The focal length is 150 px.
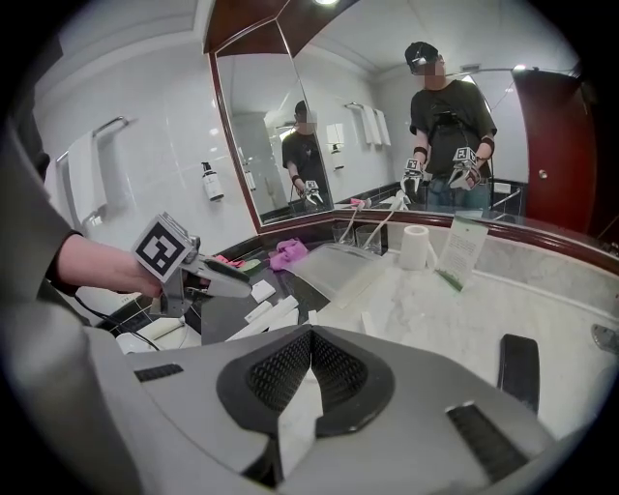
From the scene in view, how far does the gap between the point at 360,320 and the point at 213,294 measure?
270 mm

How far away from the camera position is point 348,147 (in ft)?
3.210

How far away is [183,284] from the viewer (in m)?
0.171

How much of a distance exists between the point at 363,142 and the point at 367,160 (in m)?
0.165

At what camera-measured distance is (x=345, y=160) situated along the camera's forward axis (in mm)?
986

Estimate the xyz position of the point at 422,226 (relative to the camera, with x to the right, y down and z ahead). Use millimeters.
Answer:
(285, -61, 320)

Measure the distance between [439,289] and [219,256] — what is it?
2.587 feet

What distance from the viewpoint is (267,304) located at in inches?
14.05

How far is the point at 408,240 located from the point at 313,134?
497 mm

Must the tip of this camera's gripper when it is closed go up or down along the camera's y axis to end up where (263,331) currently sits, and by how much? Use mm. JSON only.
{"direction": "down", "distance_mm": 123}

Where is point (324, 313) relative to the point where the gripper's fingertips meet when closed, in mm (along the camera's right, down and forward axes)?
(36, 86, 199)

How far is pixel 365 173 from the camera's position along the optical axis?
1148 mm

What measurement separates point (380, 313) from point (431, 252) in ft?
0.728

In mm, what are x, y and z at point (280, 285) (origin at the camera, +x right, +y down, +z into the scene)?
(-95, 110, 443)

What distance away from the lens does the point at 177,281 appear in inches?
6.24

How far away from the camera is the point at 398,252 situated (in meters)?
0.425

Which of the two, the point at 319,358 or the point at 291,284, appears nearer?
the point at 319,358

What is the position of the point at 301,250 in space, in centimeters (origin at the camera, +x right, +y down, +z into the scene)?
(-4.0, 0.2, 57.6)

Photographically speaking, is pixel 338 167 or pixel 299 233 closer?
pixel 299 233

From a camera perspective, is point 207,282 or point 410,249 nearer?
point 207,282

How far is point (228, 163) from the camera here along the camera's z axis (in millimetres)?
555

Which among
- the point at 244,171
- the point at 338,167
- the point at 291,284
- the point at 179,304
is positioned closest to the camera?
the point at 179,304

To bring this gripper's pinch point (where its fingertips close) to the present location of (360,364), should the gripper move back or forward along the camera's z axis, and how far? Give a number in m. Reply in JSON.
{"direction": "back", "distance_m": 0.052}

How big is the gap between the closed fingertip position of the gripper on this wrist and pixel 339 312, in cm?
21.8

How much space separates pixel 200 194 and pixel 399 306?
0.795 m

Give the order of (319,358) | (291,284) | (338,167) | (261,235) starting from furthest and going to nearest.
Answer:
1. (338,167)
2. (261,235)
3. (291,284)
4. (319,358)

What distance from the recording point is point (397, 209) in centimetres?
37.2
